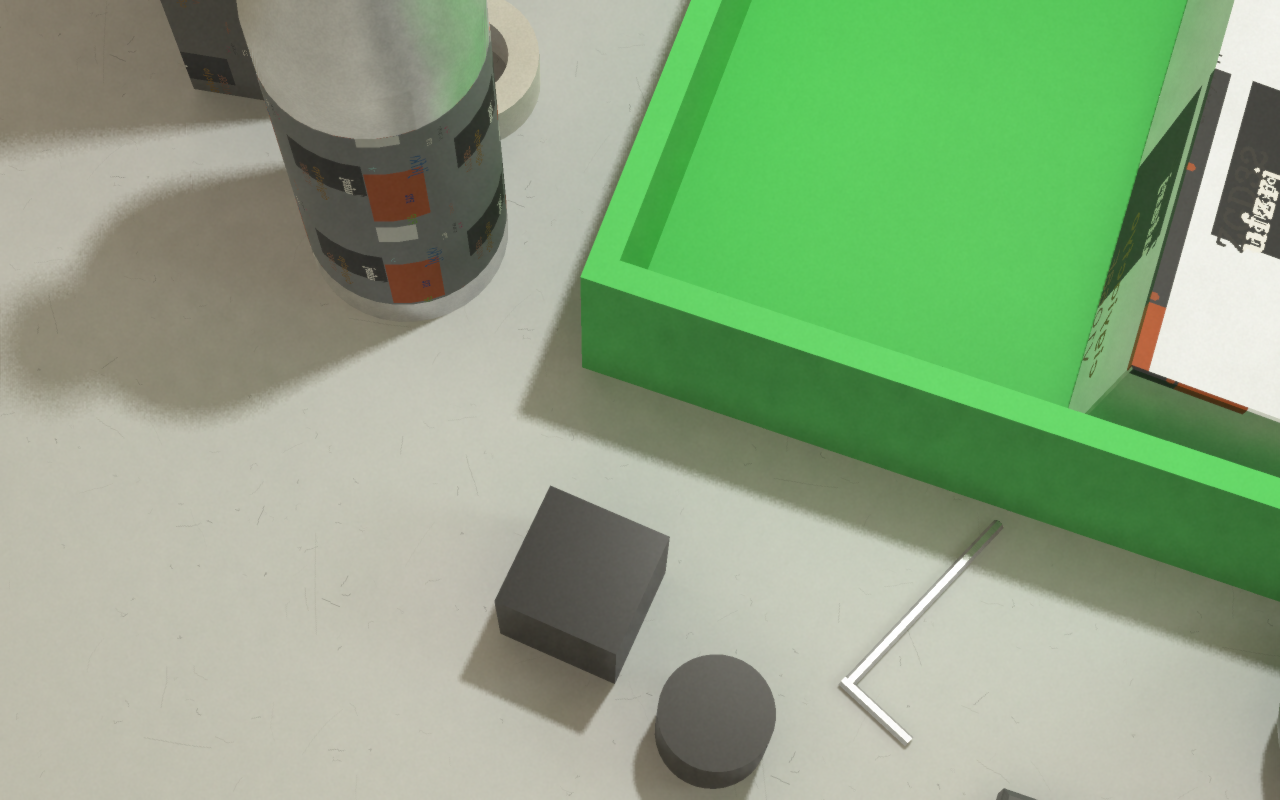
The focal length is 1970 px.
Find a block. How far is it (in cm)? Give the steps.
Location: (582, 584)
Opposite edges: (516, 555), (646, 612)
Apparent size = sqrt((646 - 516)^2 + (612 - 555)^2) = 142 px
True size: about 4.4 cm
Depth = focal length * true size / apparent size = 1970 * 4.4 / 142 = 61.0 cm
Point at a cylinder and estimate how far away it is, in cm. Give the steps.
Location: (714, 721)
Opposite edges: (688, 783), (738, 659)
Apparent size = sqrt((738 - 688)^2 + (783 - 659)^2) = 134 px
True size: about 4.2 cm
Depth = focal length * true size / apparent size = 1970 * 4.2 / 134 = 61.7 cm
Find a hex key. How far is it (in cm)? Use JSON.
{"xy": [904, 626], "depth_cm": 64.3}
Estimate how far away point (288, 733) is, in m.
0.63
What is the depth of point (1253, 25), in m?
0.64
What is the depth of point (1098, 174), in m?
0.70
